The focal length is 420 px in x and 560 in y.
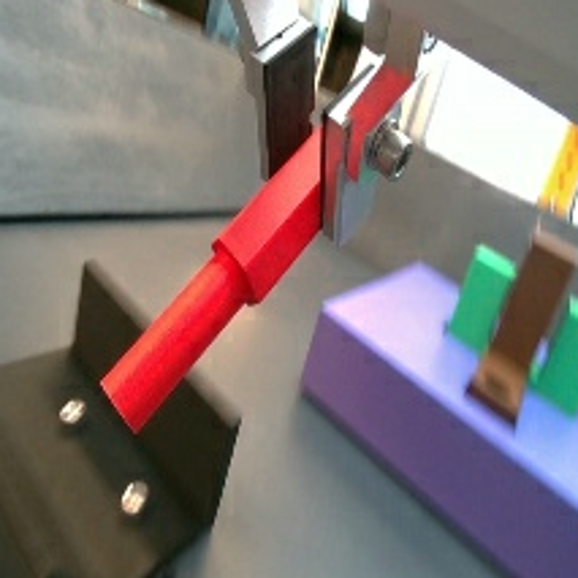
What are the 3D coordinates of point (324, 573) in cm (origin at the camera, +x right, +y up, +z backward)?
(1.7, -10.4, -20.7)

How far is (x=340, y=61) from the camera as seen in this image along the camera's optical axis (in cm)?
230.5

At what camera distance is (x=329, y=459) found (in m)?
0.270

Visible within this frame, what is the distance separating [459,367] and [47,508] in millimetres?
257

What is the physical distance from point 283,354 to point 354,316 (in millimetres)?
72

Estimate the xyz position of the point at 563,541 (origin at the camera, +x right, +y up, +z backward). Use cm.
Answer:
(14.7, -10.2, -22.7)

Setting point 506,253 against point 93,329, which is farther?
point 506,253

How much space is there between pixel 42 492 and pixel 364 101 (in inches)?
6.80

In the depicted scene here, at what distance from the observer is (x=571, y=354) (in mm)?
299

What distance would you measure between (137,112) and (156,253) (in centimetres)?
14.7

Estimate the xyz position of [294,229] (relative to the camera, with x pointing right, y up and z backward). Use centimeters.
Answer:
(0.2, 1.4, -13.1)

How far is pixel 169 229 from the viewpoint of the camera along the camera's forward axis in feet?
1.481

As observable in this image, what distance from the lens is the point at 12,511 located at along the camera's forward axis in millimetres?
135

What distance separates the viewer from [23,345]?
0.248 metres

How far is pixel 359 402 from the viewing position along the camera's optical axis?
0.287 m

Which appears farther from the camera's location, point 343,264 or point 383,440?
point 343,264

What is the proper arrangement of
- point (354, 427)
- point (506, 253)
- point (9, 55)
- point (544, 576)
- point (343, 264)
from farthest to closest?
point (343, 264) → point (506, 253) → point (9, 55) → point (354, 427) → point (544, 576)

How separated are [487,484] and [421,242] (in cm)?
34.1

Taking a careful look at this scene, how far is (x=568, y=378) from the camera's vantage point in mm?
302

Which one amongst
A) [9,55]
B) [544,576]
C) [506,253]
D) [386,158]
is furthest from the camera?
[506,253]

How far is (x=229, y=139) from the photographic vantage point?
591 mm

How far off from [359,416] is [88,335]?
0.175 meters

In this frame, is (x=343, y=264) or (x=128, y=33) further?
(x=343, y=264)
